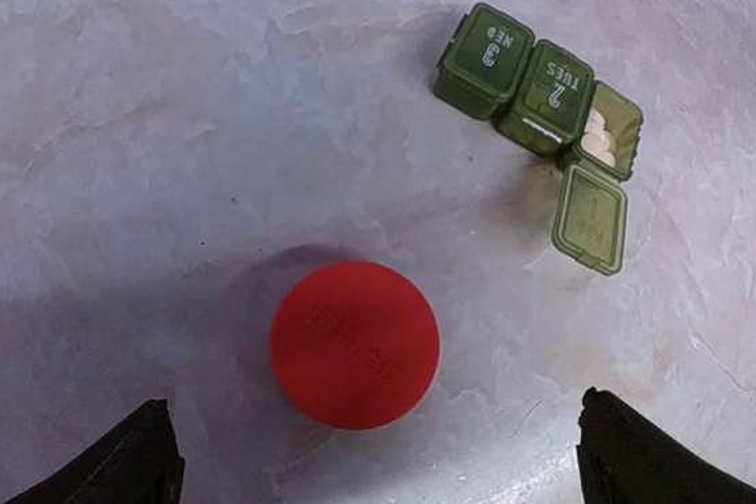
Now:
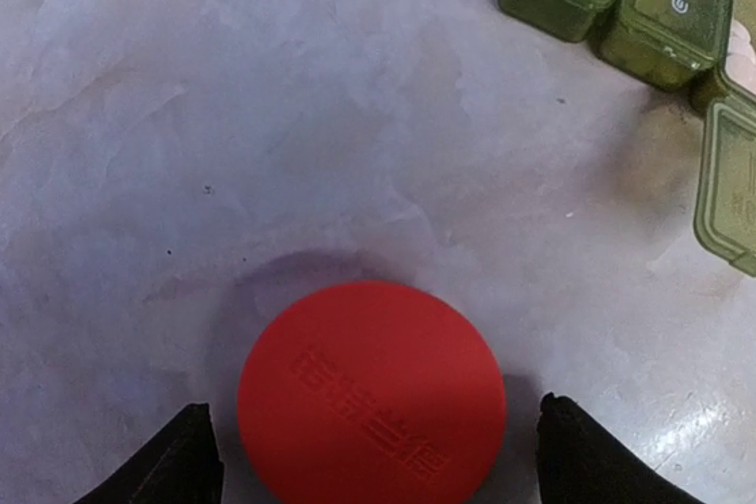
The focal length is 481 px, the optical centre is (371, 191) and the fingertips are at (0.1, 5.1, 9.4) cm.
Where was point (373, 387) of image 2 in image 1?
[360, 327]
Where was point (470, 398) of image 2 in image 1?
[420, 334]
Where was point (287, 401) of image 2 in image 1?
[304, 337]
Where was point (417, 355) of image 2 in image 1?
[387, 307]
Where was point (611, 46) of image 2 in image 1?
[506, 125]
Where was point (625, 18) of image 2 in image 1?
[517, 109]
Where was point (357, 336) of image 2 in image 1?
[350, 294]
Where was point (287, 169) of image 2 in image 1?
[290, 190]
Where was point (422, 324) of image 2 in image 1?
[390, 288]
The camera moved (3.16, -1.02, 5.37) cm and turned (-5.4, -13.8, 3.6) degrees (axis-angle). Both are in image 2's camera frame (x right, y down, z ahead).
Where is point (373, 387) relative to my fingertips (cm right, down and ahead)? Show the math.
Match in image 1: (360, 327)
Lens distortion: small
With the camera's turn undone = (360, 327) rotated by (5.4, 13.8, -3.6) degrees = (484, 279)
Shift in x = 484 − 373 = 111 px
Pixels from centre = 484 − 371 = 113 px
Depth = (focal length × move right − pixels from centre × move ahead) / shift = (481 × 3.16 − 113 × 5.37) / 111 = (1519.96 − 606.81) / 111 = 913.15 / 111 = 8.2 cm
Right of the camera ≈ 0.0 cm
Down from the camera ≈ 3.6 cm
Offset = (right, down, depth) − fingertips = (0.0, 3.6, 8.2) − (0.1, 5.1, 9.4) = (-0.1, -1.5, -1.2) cm
If I closed now, would that point be between the fingertips? no
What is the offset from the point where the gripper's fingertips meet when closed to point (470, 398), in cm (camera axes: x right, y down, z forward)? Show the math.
Match in image 1: (420, 334)
Lens distortion: large, but it has little effect on this depth
With the camera's turn undone = (420, 334) rotated by (5.4, 13.8, -3.6) degrees = (548, 285)
Shift in y = 285 − 398 = -113 px
Pixels from centre = 285 − 191 = 94 px
Depth = (focal length × move down − pixels from centre × move ahead) / shift = (481 × (-1.02) − 94 × 5.37) / (-113) = (-490.62 − 504.78) / (-113) = -995.4 / (-113) = 8.8 cm
Right of the camera ≈ 2.0 cm
Down from the camera ≈ 4.1 cm
Offset = (right, down, depth) − fingertips = (2.0, 4.1, 8.8) − (0.1, 5.1, 9.4) = (1.9, -1.0, -0.6) cm
If I closed now, would that point be between the fingertips? maybe
